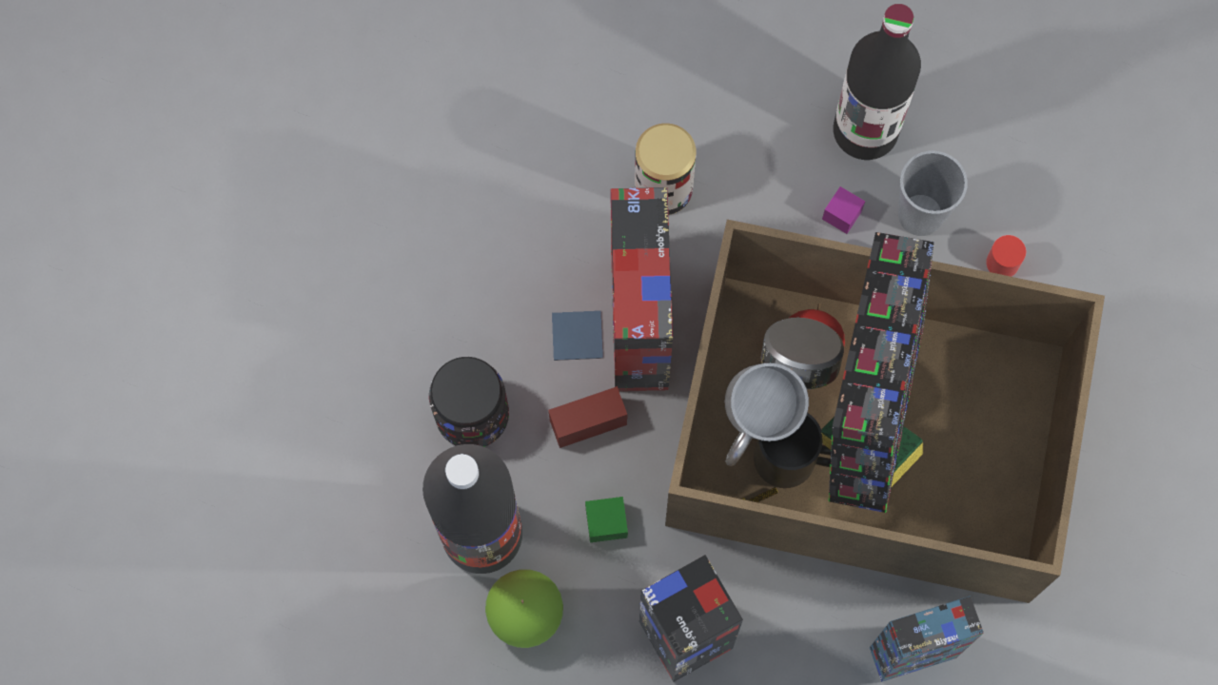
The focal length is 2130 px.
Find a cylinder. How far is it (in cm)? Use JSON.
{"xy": [1006, 255], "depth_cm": 235.8}
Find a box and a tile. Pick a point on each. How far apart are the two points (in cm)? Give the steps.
Box: pixel (640, 288), depth ≈ 217.5 cm
Tile: pixel (577, 335), depth ≈ 237.4 cm
Difference across the image ≈ 8.3 cm
Depth difference = 237.4 - 217.5 = 19.9 cm
Straight-line distance = √(difference across the image² + depth difference²) = √(8.3² + 19.9²) = 21.6 cm
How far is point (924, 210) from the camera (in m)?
2.31
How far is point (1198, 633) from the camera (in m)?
2.28
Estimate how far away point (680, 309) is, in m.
2.38
